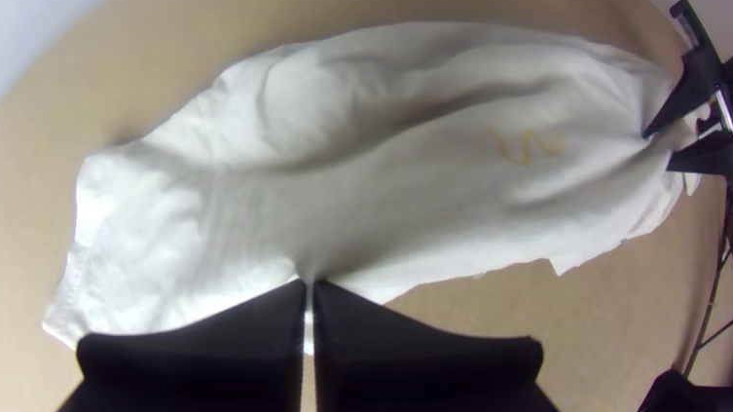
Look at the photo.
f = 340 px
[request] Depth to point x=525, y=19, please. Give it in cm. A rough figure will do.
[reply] It's 28 centimeters away.
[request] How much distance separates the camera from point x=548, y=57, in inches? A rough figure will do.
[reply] Its depth is about 8 inches.
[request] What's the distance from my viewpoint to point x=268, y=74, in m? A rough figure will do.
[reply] The depth is 0.19 meters.
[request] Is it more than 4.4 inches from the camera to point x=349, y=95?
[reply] Yes
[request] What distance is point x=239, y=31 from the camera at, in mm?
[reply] Approximately 238 millimeters.
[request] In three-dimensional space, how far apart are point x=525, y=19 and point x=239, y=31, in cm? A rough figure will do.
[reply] My estimate is 27 centimeters.
